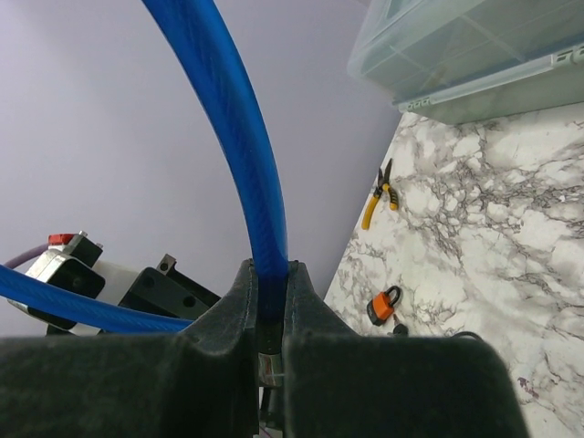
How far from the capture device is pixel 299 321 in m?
0.084

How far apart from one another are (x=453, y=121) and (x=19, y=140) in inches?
32.44

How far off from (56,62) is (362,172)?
27.07 inches

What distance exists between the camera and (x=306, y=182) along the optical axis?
2.795ft

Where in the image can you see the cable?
(246, 155)

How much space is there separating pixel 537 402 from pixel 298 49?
2.439ft

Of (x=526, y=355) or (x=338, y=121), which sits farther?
(x=338, y=121)

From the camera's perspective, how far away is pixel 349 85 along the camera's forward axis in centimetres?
82.2

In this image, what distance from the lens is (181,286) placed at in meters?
0.254

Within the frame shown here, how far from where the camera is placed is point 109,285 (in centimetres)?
25.8

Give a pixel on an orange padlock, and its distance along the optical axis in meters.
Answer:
[384,306], 0.592 meters

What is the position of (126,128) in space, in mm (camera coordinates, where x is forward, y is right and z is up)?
(745, -353, 196)

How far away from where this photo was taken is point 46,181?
0.735m

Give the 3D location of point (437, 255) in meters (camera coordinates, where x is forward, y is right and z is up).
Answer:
(0.539, 0.216, -0.052)

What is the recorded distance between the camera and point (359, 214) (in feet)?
2.942

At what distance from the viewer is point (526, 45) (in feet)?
1.062

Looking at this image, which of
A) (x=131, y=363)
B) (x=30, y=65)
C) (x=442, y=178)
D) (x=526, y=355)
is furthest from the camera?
(x=30, y=65)

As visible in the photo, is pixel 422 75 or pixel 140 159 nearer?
pixel 422 75

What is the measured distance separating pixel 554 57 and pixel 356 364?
1.263 feet
